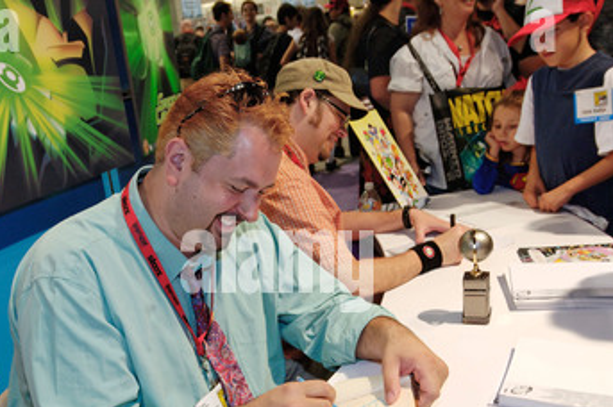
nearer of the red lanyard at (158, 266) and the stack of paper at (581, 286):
the red lanyard
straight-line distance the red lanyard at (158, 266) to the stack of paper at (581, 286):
2.9 feet
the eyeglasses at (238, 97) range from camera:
5.0 feet
